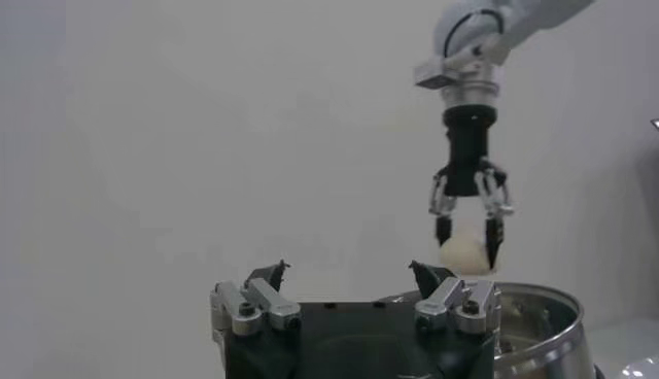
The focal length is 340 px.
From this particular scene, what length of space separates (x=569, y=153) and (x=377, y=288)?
62.6 centimetres

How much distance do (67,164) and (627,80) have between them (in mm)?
1355

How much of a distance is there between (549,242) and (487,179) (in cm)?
56.9

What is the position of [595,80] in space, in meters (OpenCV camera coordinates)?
(0.714, -0.306, 0.903)

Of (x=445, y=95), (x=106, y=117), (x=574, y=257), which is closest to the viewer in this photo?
(x=445, y=95)

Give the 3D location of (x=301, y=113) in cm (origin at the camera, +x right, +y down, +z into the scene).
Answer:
(-5.7, -16.4, 68.6)

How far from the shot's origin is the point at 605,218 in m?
0.880

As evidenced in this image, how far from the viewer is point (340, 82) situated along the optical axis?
70.5cm

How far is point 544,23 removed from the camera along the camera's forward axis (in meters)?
0.412

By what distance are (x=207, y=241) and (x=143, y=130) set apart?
0.235 metres

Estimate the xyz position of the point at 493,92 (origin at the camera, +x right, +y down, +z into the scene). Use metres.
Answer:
(0.203, -0.127, 0.418)

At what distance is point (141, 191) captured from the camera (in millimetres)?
619

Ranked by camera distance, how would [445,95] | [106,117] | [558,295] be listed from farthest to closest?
1. [106,117]
2. [445,95]
3. [558,295]

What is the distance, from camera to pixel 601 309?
0.837m

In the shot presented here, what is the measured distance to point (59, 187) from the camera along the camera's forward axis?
1.934ft

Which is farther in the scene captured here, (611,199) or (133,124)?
(611,199)

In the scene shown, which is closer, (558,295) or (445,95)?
(558,295)

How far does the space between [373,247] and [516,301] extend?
0.318 metres

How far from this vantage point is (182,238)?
0.633 m

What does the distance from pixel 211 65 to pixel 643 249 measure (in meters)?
1.155

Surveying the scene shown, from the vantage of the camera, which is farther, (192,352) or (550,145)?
(550,145)

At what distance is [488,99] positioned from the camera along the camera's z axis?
416 millimetres

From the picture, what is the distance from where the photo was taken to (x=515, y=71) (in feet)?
2.733
